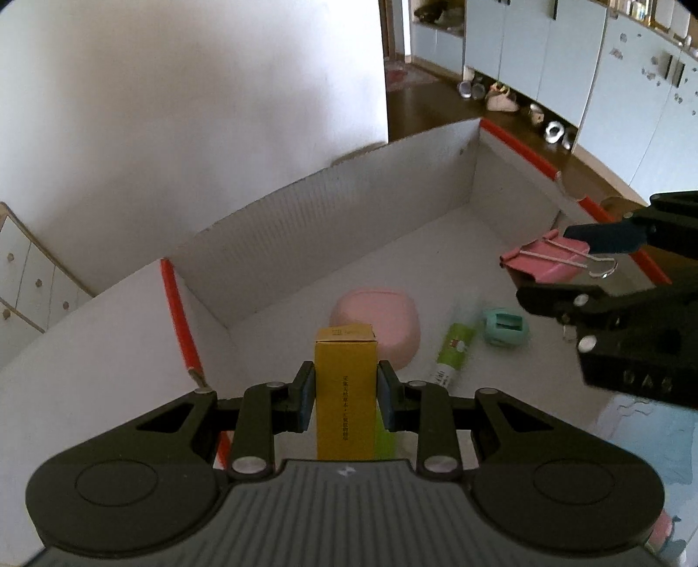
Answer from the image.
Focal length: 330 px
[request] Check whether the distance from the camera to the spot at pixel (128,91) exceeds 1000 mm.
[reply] Nope
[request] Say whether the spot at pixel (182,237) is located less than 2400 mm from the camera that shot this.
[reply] Yep
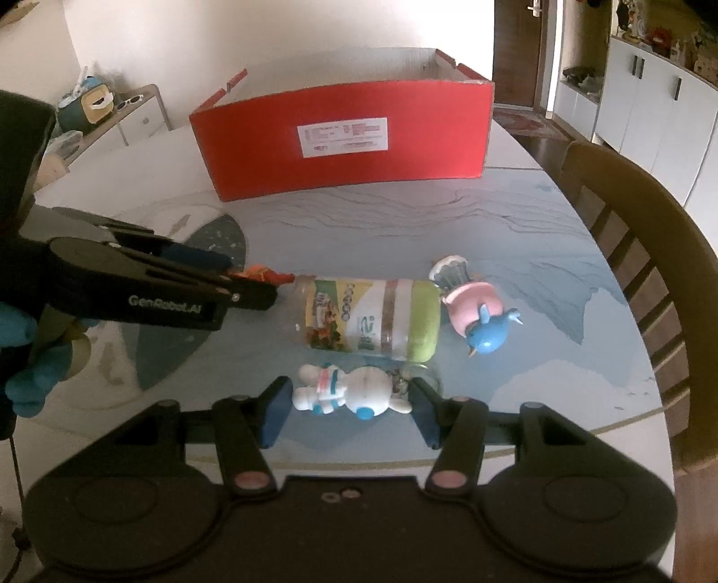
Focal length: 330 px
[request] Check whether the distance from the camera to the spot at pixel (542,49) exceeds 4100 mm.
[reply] Nope
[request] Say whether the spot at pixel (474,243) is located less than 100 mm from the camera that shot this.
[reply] Nope
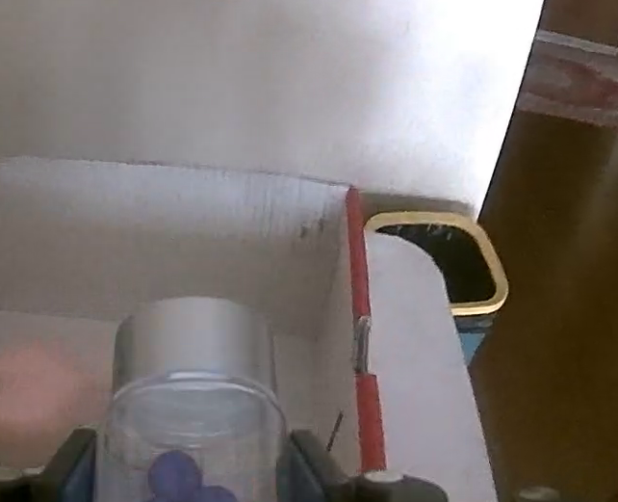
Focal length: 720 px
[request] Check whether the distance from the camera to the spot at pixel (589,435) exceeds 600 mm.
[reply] Yep
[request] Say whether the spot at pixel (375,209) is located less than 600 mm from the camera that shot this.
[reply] Nope
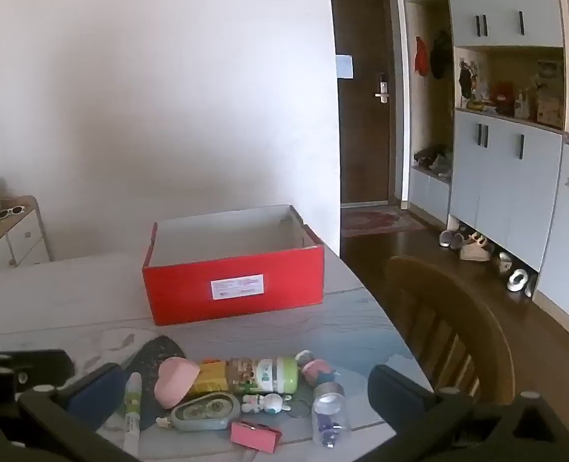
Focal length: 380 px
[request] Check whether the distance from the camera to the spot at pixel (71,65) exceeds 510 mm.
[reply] Yep
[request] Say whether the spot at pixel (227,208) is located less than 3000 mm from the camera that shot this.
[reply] Yep
